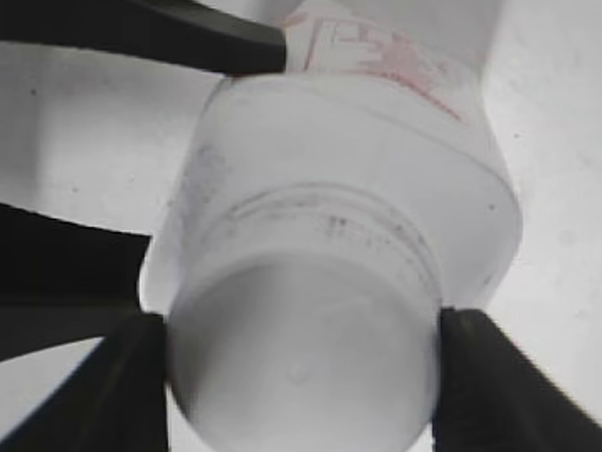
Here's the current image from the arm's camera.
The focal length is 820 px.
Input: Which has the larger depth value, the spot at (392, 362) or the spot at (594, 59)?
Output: The spot at (594, 59).
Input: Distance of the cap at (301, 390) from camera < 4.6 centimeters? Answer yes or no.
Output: No.
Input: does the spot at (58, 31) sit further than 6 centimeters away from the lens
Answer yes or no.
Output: Yes.
